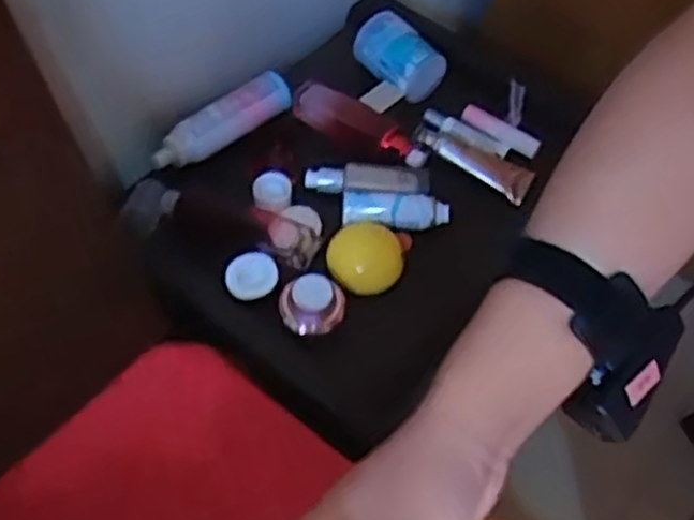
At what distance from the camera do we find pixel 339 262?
77.0 centimetres

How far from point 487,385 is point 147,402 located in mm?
391

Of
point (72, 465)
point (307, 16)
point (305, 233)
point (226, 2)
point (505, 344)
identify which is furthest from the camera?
point (307, 16)

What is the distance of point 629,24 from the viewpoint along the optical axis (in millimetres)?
1033

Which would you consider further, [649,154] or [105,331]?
[105,331]

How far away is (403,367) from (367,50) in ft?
1.237

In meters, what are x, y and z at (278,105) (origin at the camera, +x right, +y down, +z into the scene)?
(-0.073, -0.165, 0.882)

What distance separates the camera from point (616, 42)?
1046 millimetres

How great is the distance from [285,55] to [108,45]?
0.297 m

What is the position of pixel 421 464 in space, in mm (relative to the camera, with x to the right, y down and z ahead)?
(31, 84, 334)

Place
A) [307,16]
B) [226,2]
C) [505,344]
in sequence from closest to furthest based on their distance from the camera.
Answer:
[505,344] < [226,2] < [307,16]

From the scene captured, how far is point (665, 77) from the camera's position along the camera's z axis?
364mm

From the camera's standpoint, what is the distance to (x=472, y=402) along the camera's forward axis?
34.4 cm

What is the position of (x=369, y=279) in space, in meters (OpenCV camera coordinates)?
(0.021, 0.018, 0.771)

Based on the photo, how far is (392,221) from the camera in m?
0.803

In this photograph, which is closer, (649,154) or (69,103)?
(649,154)

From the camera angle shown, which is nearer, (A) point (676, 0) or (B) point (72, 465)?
(B) point (72, 465)

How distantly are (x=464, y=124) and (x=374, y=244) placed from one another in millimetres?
200

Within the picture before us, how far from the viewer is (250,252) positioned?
2.470ft

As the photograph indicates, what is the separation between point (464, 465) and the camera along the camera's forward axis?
338 millimetres

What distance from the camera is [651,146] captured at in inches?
14.32

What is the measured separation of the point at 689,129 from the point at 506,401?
146 millimetres

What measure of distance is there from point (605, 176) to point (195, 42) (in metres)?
0.579
